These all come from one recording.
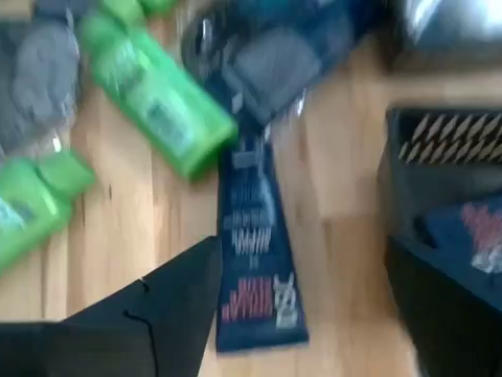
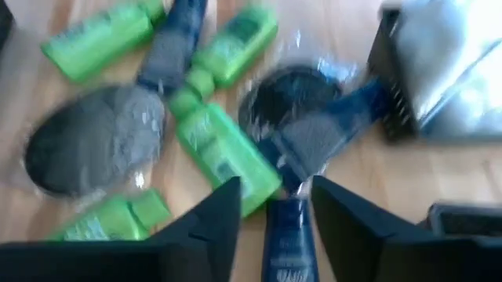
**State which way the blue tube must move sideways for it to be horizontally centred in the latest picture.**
right

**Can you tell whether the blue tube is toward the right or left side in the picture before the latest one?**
right

